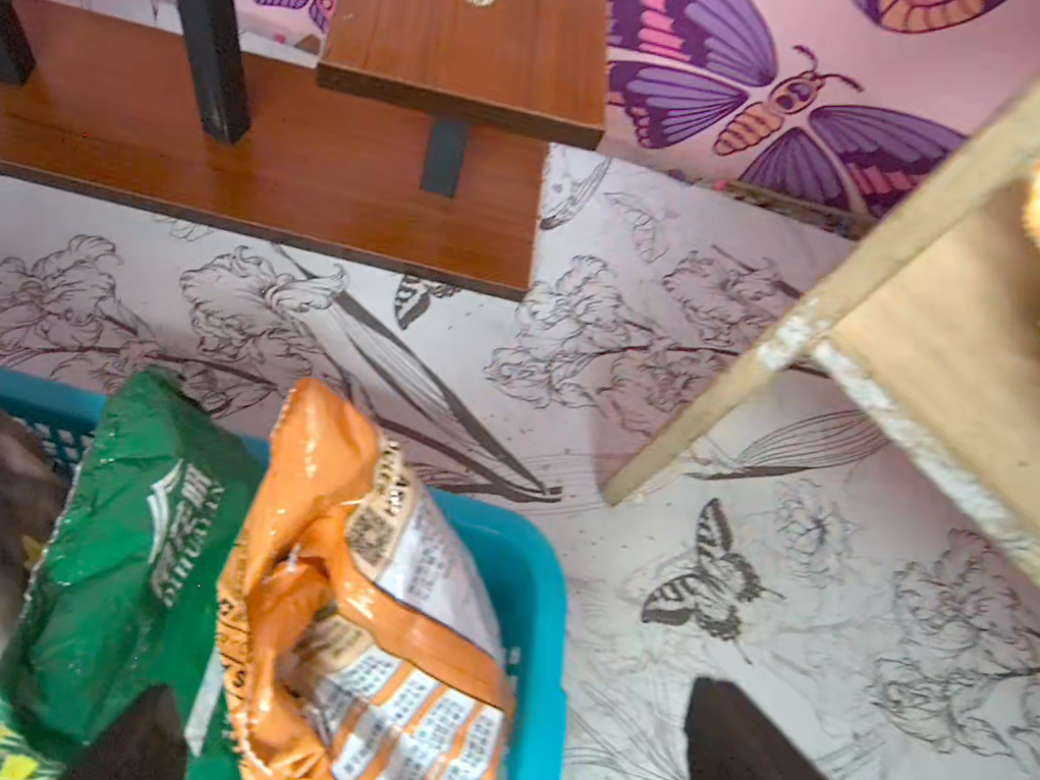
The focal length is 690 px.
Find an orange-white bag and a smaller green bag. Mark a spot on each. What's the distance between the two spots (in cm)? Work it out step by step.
Orange-white bag: pixel (359, 623), depth ≈ 21.6 cm
Smaller green bag: pixel (114, 632), depth ≈ 21.1 cm
Gap across the image ≈ 7.4 cm
Depth gap = 21.6 − 21.1 = 0.5 cm
Distance = √(gap across the image² + depth gap²) = √(7.4² + 0.5²) = 7.4 cm
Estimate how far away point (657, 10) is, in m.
0.505
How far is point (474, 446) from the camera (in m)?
0.432
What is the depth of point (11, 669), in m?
0.187
